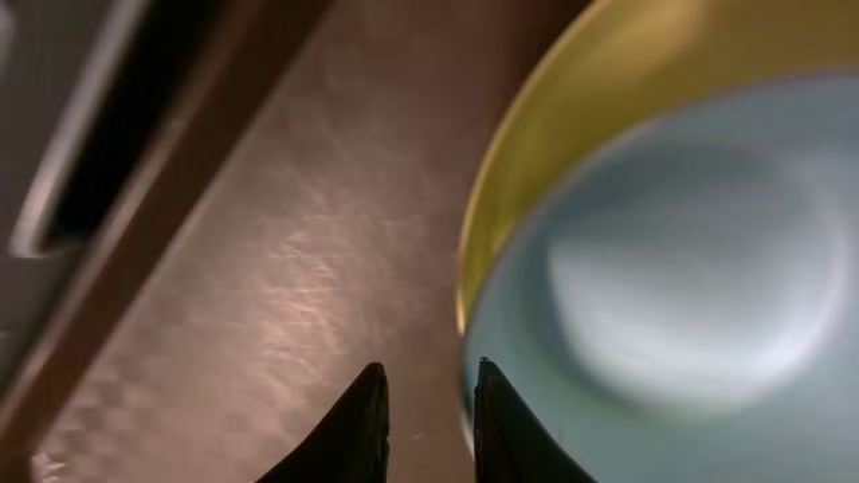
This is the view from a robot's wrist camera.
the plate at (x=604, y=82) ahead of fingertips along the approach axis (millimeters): 48
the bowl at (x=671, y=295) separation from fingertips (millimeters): 82
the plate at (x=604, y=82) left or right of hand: right
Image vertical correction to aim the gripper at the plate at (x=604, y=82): up
